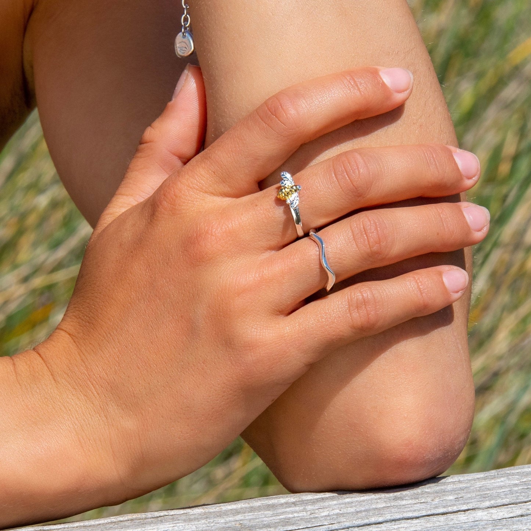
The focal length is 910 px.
the curved silver band at (323, 258) length = 1.9 cm
the curved silver band at (323, 258) depth = 28.4 cm
